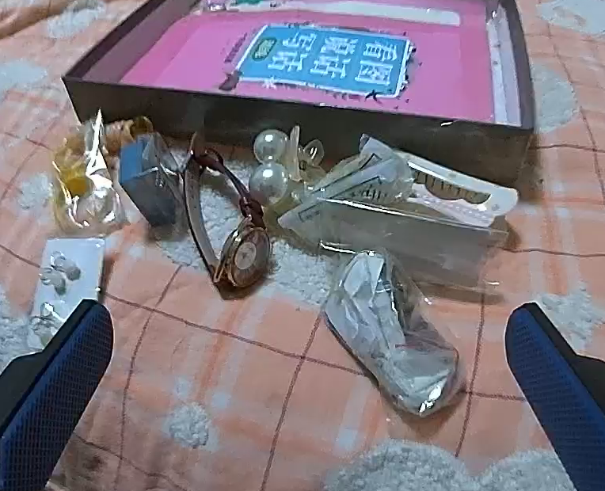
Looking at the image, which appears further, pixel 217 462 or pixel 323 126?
pixel 323 126

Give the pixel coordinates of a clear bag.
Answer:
(397, 336)

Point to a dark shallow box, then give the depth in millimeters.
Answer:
(283, 121), 266 millimeters

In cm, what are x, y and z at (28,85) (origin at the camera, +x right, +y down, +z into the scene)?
(-24.3, -13.2, 36.3)

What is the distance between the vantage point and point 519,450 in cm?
18.0

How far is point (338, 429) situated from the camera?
0.649 ft

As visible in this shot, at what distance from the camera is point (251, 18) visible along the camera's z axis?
15.64 inches

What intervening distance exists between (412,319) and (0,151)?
31.8 centimetres

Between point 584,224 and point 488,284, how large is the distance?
0.230ft

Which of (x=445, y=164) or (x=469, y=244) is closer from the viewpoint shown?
(x=469, y=244)

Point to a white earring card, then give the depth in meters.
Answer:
(66, 277), 0.240 meters

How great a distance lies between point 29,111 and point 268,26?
21.4 centimetres

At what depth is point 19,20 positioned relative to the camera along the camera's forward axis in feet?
1.480

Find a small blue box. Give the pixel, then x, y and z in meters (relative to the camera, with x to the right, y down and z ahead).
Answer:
[150, 174], at (-0.079, -0.035, 0.241)

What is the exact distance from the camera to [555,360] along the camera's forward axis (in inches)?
3.62

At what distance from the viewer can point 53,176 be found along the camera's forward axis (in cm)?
29.6

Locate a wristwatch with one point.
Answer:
[237,246]

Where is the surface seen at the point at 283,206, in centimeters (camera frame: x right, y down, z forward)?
(-1.0, -2.1, 25.5)

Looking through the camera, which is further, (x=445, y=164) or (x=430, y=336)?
(x=445, y=164)

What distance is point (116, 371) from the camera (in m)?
0.224

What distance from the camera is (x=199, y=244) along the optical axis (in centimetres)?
24.9
